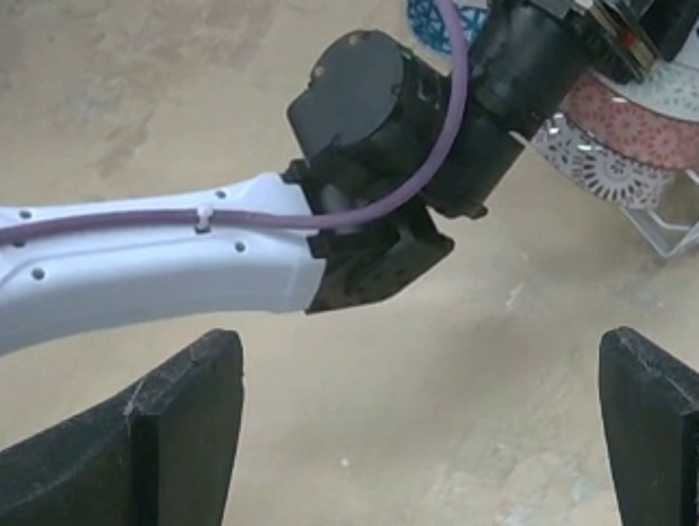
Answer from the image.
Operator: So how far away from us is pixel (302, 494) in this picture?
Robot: It's roughly 59.4 centimetres from the lens.
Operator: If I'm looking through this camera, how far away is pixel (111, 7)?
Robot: I'd say 85.3 centimetres.
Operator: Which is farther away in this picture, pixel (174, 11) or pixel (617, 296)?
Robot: The farther one is pixel (174, 11).
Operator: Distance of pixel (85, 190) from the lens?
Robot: It's about 77.6 centimetres away.
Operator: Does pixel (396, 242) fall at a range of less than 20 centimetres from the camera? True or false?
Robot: false
